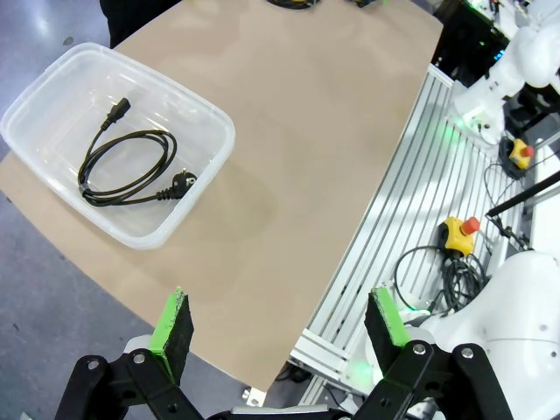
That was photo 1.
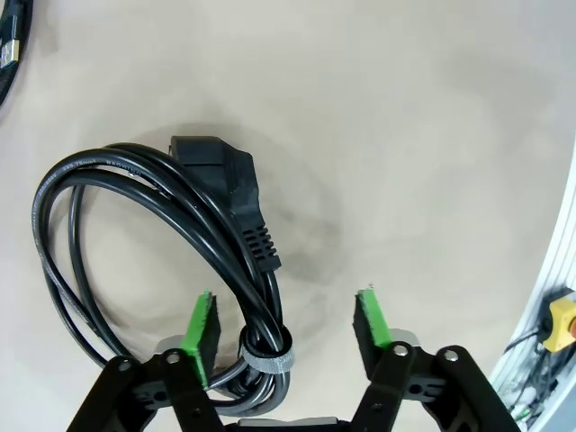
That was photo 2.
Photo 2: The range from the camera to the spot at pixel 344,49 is 14 centimeters.
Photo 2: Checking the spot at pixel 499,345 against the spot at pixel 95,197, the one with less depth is the spot at pixel 95,197.
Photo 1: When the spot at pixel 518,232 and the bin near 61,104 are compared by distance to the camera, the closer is the bin near 61,104.
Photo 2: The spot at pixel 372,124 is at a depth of 15 centimeters.
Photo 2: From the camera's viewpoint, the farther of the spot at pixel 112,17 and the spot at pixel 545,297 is the spot at pixel 545,297.
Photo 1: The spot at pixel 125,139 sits 45 centimeters from the camera.
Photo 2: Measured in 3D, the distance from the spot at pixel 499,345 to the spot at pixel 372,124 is 21 centimeters.
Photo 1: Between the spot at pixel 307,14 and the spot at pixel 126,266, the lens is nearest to the spot at pixel 126,266.
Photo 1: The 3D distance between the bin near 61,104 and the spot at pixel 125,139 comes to 15 centimeters.
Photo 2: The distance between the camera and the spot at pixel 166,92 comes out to 14 centimeters.
